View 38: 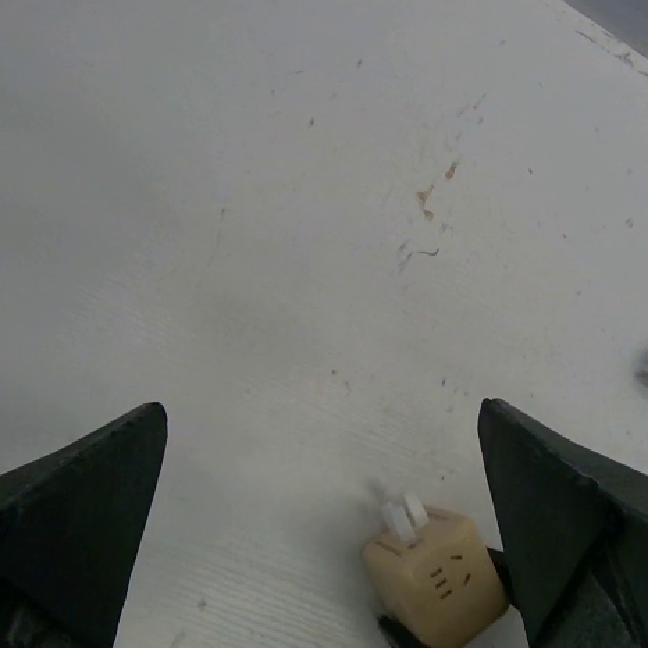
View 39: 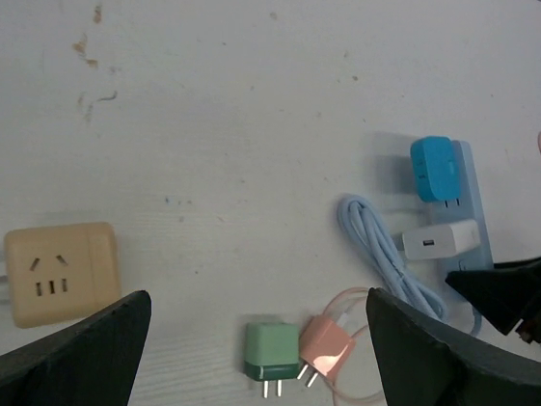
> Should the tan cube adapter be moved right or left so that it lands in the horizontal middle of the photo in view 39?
Right
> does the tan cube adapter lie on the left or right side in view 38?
Right
